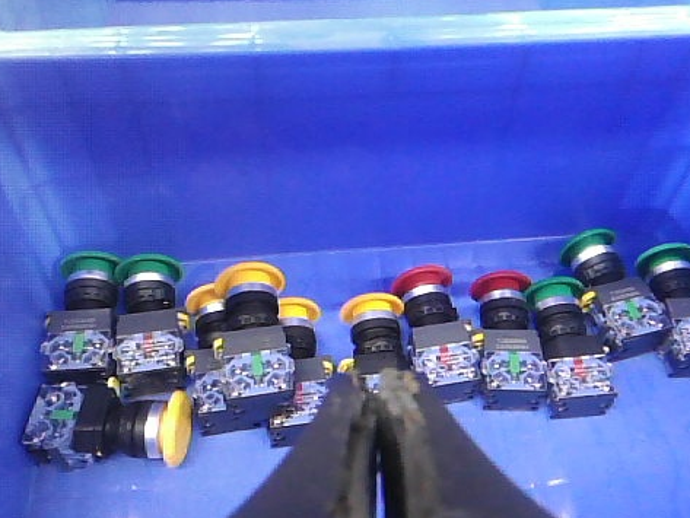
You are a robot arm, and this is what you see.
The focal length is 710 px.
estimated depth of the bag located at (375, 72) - No bag in view
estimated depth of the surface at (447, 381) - 390 millimeters
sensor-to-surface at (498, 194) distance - 448 millimeters
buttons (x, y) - (390, 342)
